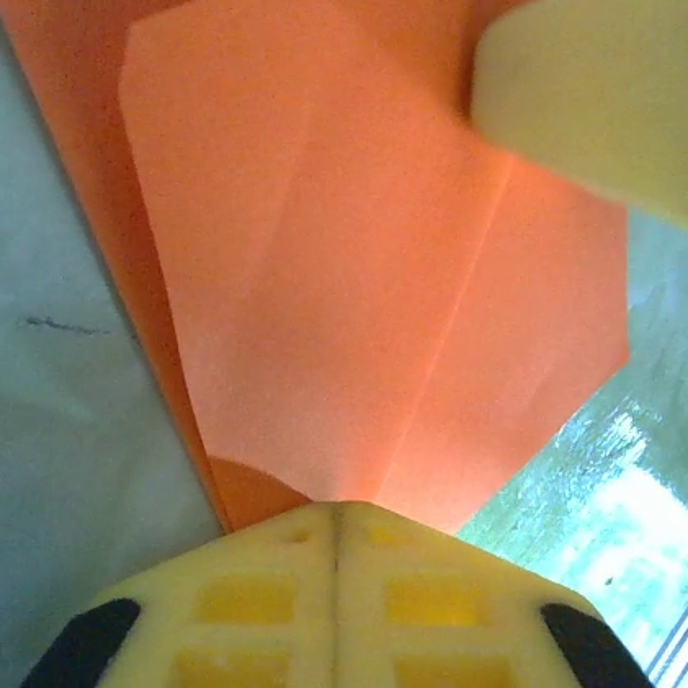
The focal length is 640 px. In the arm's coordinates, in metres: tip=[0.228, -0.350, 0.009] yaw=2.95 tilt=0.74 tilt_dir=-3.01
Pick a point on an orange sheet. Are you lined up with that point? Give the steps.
Orange sheet: pixel (378, 304)
Spot straight below the gripper: (335, 495)
Offset right in the picture ≈ 0.004 m
Offset up in the picture ≈ 0.029 m
Picture right, in the arm's axes = (cos(yaw), sin(yaw)) = (cos(2.95), sin(2.95)) = (-0.982, 0.190)
Picture up, in the arm's axes = (-sin(yaw), cos(yaw)) = (-0.190, -0.982)
Move = offset right × picture right + offset up × picture up = 0.004 × (-0.982, 0.190) + 0.029 × (-0.190, -0.982) = (-0.009, -0.028) m
Target = tip + move = (0.228, -0.350) + (-0.009, -0.028) = (0.219, -0.378) m
Length of the move = √((-0.009)² + (-0.028)²) = 0.029 m
Lined up (within 0.02 m)? 0.029 ≥ 0.02, so no
